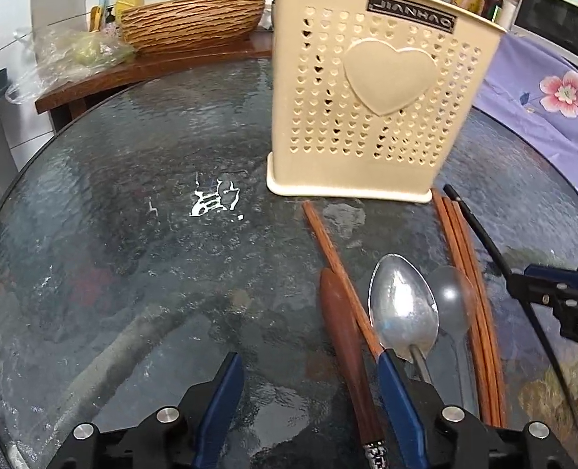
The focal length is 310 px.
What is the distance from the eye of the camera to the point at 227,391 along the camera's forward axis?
0.298 feet

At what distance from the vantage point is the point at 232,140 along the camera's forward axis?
0.941ft

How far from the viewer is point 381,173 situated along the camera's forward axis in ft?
0.708

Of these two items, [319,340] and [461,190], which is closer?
[319,340]

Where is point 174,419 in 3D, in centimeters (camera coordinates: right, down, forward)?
(-3.2, 4.9, 6.7)

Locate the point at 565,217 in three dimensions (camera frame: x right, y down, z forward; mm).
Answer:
(343, -38, 266)

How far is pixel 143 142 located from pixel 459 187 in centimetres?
32.2

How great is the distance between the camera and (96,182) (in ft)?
0.780

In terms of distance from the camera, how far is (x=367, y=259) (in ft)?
0.619

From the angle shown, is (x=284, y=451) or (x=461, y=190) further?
(x=461, y=190)

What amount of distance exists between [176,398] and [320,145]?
0.172 metres

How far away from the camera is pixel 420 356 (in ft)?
0.444

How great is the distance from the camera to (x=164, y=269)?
17.5 cm

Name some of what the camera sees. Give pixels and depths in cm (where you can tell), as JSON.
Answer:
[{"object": "upright cream holder", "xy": [373, 93], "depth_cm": 16.6}, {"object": "glass table", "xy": [115, 241]}]

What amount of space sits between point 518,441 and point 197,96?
0.455 meters

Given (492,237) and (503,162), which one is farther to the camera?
(503,162)

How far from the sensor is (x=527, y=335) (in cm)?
15.2

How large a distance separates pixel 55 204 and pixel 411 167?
30.3 cm
